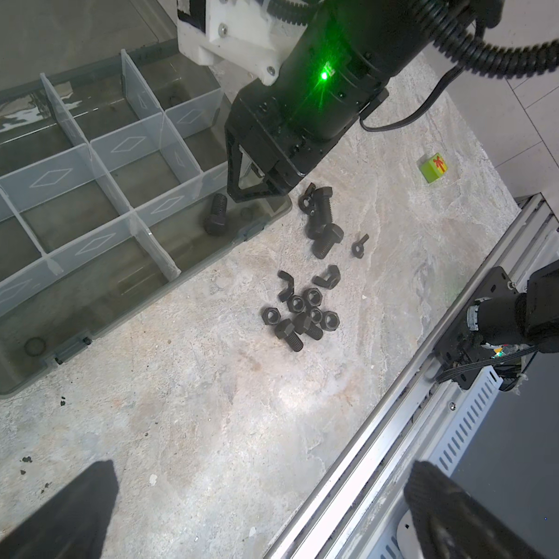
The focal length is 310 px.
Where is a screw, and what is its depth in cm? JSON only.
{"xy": [216, 220], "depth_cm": 33.2}
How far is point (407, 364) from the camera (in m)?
0.42
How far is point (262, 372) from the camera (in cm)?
33.8
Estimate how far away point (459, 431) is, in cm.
41.7
